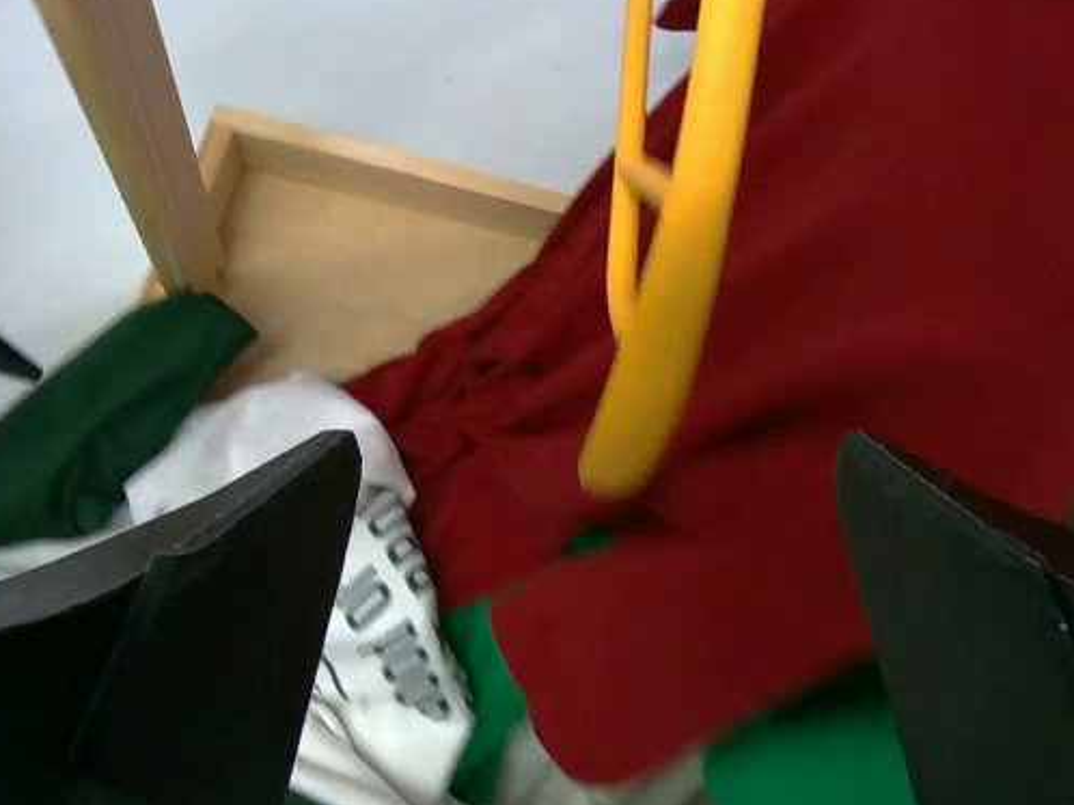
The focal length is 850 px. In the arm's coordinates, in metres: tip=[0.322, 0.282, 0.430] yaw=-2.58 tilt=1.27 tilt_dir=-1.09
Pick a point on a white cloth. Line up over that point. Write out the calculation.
White cloth: pixel (387, 730)
Going straight down, the gripper lands at: (594, 449)
Offset right in the image ≈ -0.026 m
Offset up in the image ≈ -0.059 m
Image right, in the arm's axes = (cos(yaw), sin(yaw)) = (cos(-2.58), sin(-2.58)) = (-0.846, -0.533)
Image up, in the arm's axes = (-sin(yaw), cos(yaw)) = (0.533, -0.846)
Move = offset right * image right + offset up * image up = -0.026 * (-0.846, -0.533) + (-0.059) * (0.533, -0.846) = (-0.009, 0.064) m
Goal = tip + move = (0.322, 0.282) + (-0.009, 0.064) = (0.313, 0.346) m
Distance to move = sqrt((-0.009)^2 + 0.064^2) = 0.065 m
Lined up already (within 0.02 m)? 0.065 >= 0.02, so no
